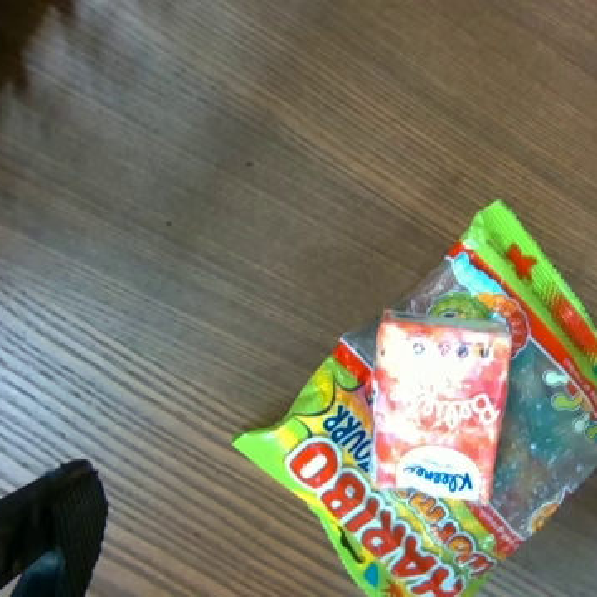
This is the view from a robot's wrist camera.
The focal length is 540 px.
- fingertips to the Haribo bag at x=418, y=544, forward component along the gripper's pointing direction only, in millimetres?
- Around 102 mm.
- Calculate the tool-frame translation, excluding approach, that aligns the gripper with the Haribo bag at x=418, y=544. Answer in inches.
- 0.8 in to the right and 5.5 in down.
